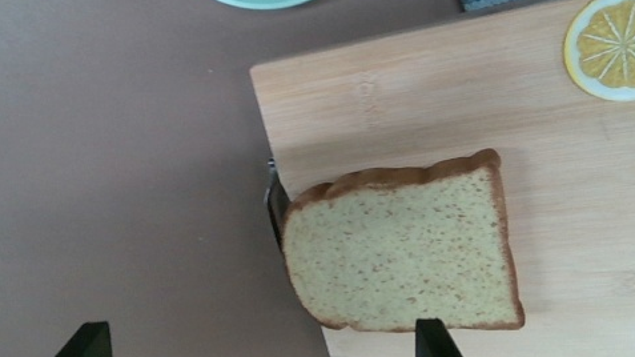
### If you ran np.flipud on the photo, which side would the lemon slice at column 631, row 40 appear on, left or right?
right

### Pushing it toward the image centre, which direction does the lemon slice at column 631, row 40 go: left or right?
left

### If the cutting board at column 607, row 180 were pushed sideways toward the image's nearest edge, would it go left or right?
right

